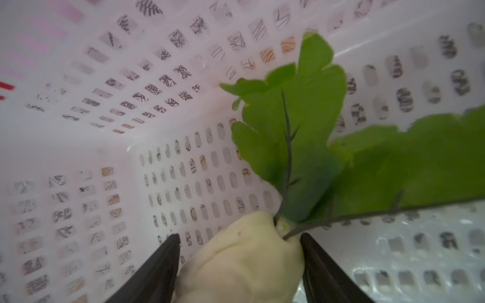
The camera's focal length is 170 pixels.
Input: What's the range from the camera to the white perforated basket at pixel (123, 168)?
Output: Approximately 14.4 centimetres
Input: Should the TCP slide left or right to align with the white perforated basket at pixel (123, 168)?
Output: Left
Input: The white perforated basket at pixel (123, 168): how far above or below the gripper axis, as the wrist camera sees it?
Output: 0.7 centimetres up
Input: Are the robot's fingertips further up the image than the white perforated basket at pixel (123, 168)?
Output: No
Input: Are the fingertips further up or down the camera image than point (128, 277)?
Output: Up
